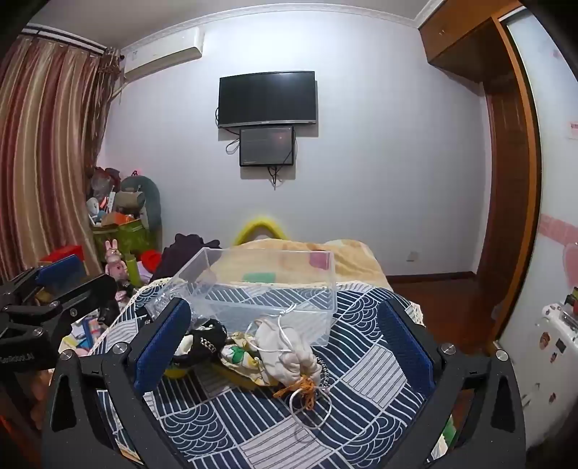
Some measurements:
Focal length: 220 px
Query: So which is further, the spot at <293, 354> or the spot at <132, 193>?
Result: spot at <132, 193>
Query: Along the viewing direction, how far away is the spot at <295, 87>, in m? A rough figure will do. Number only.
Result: 1.4
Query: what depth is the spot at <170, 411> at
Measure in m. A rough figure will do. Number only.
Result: 0.2
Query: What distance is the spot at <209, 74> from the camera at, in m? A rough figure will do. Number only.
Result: 1.4
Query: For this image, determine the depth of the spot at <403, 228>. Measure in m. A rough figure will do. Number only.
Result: 1.7
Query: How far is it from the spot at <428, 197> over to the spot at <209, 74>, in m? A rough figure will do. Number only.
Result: 2.1
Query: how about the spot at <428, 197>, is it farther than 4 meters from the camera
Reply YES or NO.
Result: NO
